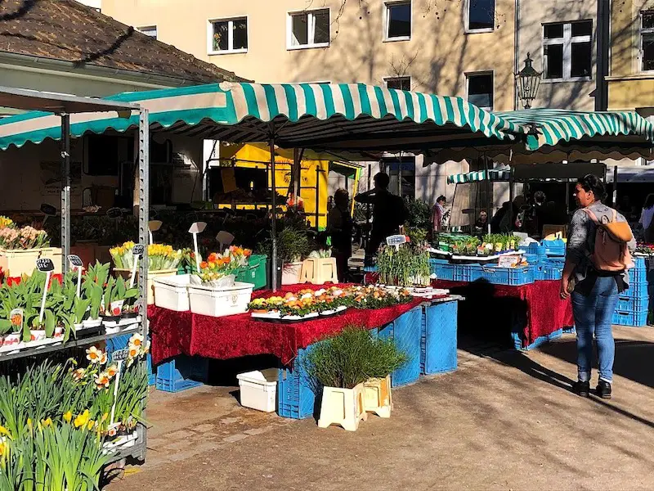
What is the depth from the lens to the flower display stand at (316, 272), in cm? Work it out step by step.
Edge pixels: (300, 271), (336, 271)
Physical size across the line of sight ≈ 36.3 cm
Size in pixels = 336 - 300 = 36 px
Focal length ≈ 840 px
Depth = focal length * physical size / size in pixels = 840 * 36.3 / 36 = 847.0 cm
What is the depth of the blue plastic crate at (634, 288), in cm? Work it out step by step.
Edge pixels: (620, 294), (648, 294)
Physical size across the line of sight ≈ 35.0 cm
Size in pixels = 648 - 620 = 28 px
Depth = focal length * physical size / size in pixels = 840 * 35.0 / 28 = 1050.0 cm
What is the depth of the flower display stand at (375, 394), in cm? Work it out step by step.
Edge pixels: (386, 376), (386, 418)
Physical size across the line of sight ≈ 30.0 cm
Size in pixels = 418 - 376 = 42 px
Depth = focal length * physical size / size in pixels = 840 * 30.0 / 42 = 600.0 cm
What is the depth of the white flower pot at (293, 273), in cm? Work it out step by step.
Edge pixels: (291, 262), (291, 284)
Physical size across the line of sight ≈ 22.0 cm
Size in pixels = 284 - 262 = 22 px
Depth = focal length * physical size / size in pixels = 840 * 22.0 / 22 = 840.0 cm
